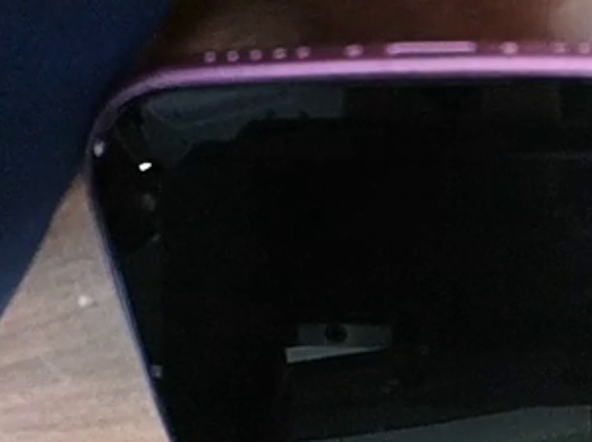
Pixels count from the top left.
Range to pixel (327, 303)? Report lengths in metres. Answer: It's 0.069 m away.
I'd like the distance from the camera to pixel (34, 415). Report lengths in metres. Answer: I'd estimate 0.156 m.
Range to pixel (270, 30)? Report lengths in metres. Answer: About 0.101 m from the camera.
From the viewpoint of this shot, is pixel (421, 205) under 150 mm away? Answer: Yep.
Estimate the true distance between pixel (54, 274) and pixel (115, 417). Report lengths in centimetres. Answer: Around 3.8 cm.
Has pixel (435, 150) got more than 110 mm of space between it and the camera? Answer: Nope.
